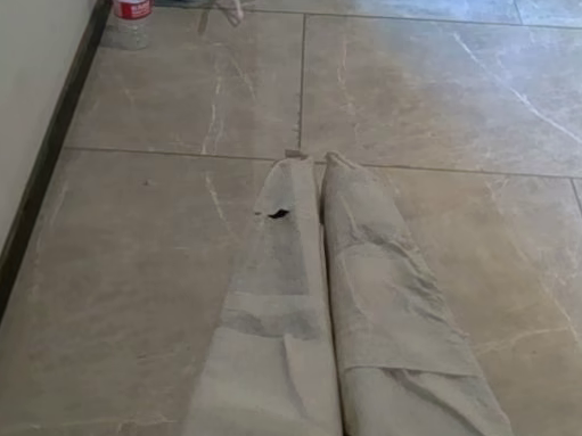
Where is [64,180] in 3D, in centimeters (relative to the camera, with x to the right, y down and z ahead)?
(-33.3, -5.5, 106.4)

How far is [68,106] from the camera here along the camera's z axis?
1154 mm

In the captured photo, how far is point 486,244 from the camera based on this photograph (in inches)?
40.44

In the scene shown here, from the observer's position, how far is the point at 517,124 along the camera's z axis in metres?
1.21

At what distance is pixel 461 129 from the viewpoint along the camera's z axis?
1193mm

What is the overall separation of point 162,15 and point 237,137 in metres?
0.37

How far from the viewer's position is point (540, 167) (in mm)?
1139

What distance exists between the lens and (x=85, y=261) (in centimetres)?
96.6

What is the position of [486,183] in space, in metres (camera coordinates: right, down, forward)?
(0.285, -0.050, 1.109)

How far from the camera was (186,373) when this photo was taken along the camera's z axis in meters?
0.86

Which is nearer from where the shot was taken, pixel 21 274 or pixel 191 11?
pixel 21 274

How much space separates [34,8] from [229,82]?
35.9 cm

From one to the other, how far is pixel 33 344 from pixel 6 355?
0.03 metres

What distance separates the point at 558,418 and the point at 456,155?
0.44 meters

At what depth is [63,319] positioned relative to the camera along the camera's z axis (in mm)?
902

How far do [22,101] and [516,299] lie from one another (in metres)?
0.69

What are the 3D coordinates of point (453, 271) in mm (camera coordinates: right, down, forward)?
(212, 70, 992)

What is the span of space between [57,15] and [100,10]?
23.9cm

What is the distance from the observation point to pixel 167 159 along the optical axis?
3.628ft
